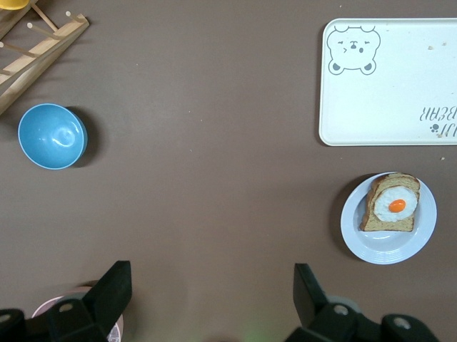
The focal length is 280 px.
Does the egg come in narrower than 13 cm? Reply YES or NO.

YES

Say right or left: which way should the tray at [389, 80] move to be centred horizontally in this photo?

left

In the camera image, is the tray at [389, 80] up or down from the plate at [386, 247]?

up

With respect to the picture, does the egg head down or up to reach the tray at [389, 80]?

up

